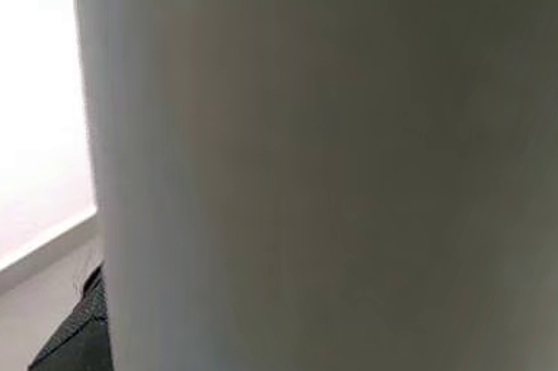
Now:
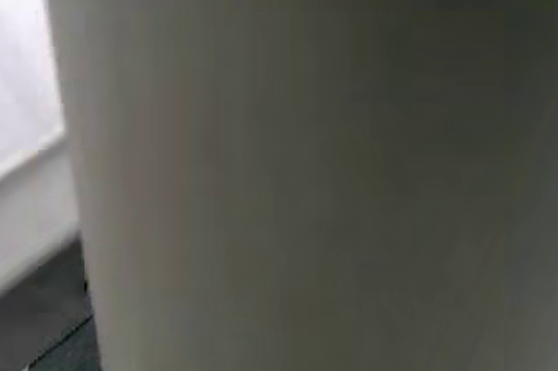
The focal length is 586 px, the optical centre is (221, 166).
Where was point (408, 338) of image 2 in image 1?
out of view
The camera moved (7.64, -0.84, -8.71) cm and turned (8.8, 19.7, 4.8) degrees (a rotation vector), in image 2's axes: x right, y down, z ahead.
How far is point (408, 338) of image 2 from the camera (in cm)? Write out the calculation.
Match in image 1: out of view, so can't triangulate
Depth ≈ 4.9 cm
